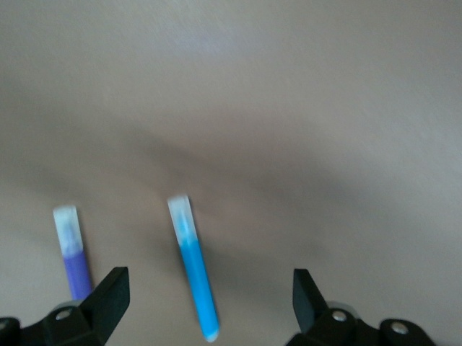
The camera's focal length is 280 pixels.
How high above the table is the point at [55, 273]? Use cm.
0.0
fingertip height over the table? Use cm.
5.6
